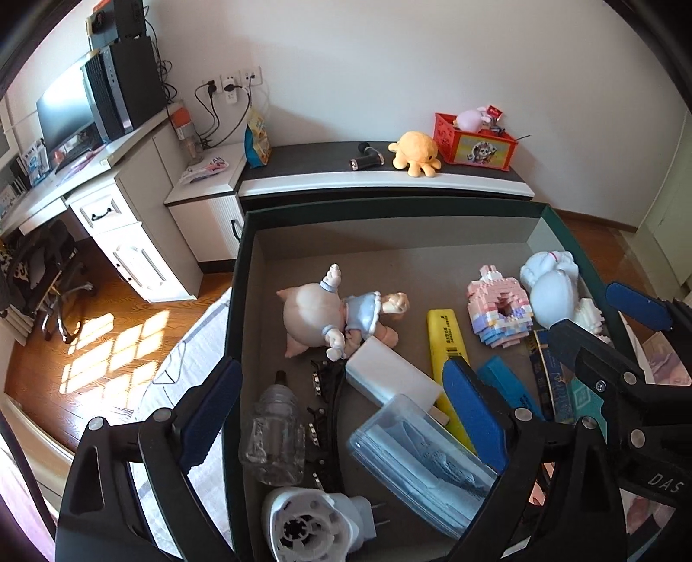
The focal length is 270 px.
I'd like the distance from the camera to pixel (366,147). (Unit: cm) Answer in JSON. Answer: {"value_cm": 94.2}
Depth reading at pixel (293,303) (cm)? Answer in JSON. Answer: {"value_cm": 15.7}
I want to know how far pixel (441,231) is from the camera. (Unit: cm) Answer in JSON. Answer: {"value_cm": 21.7}
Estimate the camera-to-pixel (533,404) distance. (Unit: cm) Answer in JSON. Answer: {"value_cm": 13.1}
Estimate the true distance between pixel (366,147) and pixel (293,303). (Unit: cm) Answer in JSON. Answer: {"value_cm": 96.8}
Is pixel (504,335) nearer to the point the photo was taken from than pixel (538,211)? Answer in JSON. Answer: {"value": true}
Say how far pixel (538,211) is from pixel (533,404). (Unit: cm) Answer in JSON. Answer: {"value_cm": 18.3}
